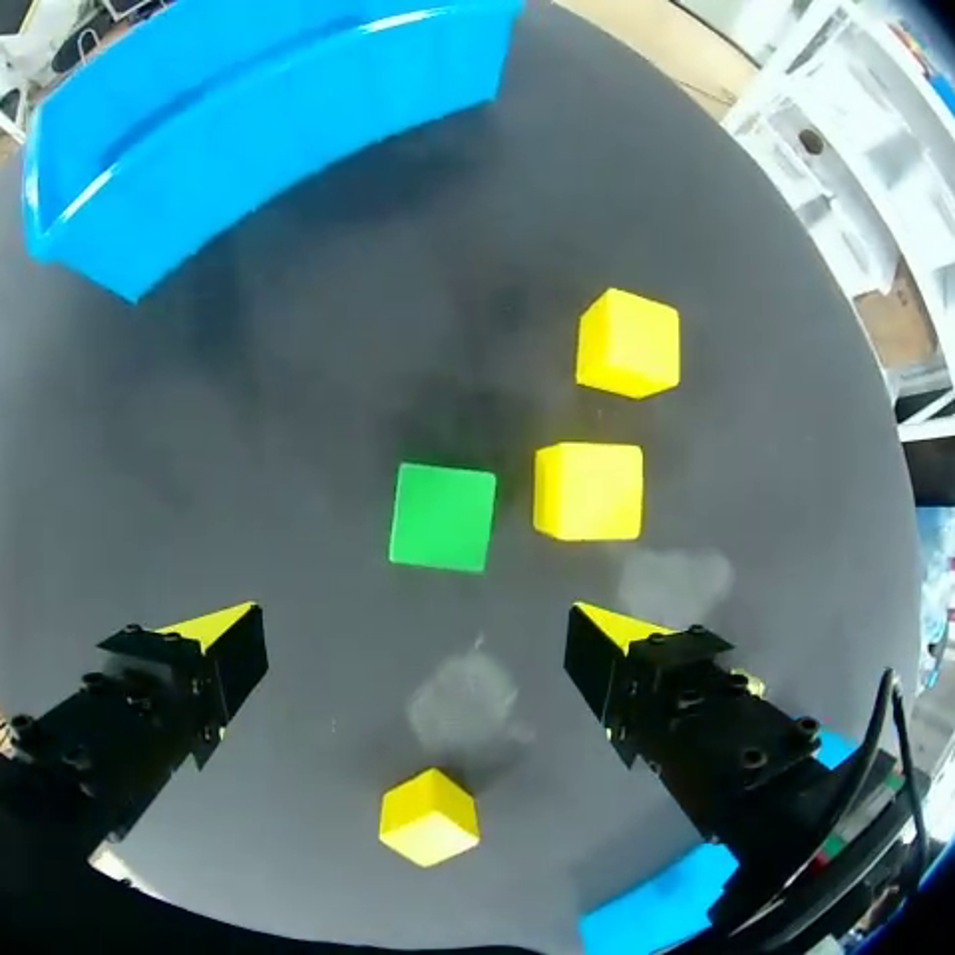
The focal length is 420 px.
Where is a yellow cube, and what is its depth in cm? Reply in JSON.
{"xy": [627, 339], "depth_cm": 12.2}
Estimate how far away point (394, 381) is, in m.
0.151
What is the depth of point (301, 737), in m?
0.145
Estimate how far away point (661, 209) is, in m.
0.153
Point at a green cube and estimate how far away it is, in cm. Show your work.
Location: (442, 522)
Opposite edges: (437, 568), (448, 467)
Apparent size = √((448 − 437)² + (568 − 467)²) = 102 px
Real size ≈ 3.0 cm
Distance from the camera = focal length × real size ÷ apparent size = 420 × 3.0 ÷ 102 = 12.4 cm
